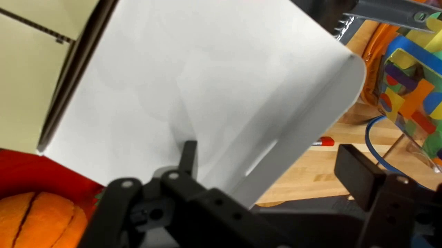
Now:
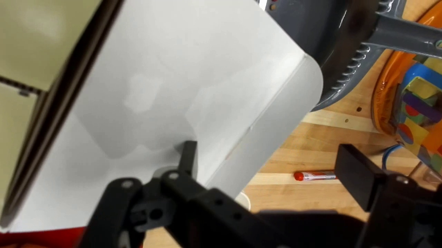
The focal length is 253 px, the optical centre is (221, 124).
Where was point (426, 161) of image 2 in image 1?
[402, 127]
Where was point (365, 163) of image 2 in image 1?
on the gripper
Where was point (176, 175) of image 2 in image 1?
on the gripper
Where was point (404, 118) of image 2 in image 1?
[385, 88]
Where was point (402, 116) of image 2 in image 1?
[384, 86]
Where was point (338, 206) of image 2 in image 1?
[324, 172]
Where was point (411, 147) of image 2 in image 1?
[390, 115]
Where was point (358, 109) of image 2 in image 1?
hidden
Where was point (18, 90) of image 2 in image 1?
[55, 38]
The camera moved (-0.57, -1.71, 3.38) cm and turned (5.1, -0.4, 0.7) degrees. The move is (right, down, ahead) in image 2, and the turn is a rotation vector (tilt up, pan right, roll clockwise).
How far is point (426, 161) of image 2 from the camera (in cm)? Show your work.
Match in image 1: (402, 127)
Lens distortion: small
Corrected for the turn = (402, 127) rotated by (-5.1, 0.4, -0.7) degrees = (406, 147)
Parallax in x = 406 - 426 = -20 px
Pixels from centre = 406 - 221 = 185 px
Depth = (focal length * move right - pixels from centre * move ahead) / parallax = (253 * (-0.57) - 185 * 3.38) / (-20) = (-144.21 - 625.3) / (-20) = -769.51 / (-20) = 38.5 cm
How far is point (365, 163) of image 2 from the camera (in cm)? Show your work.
Match in image 1: it moves with the camera, so can't triangulate
Estimated depth ~ 13.1 cm
